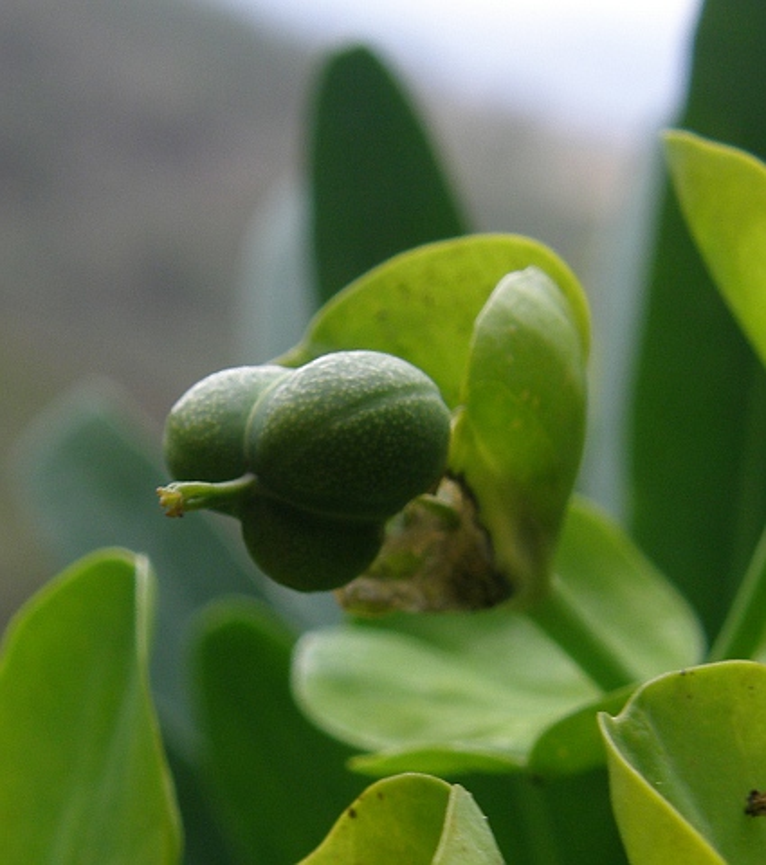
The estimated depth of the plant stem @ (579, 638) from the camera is 0.047 metres.
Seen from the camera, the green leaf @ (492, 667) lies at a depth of 0.054 metres.
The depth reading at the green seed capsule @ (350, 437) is 0.038 metres.
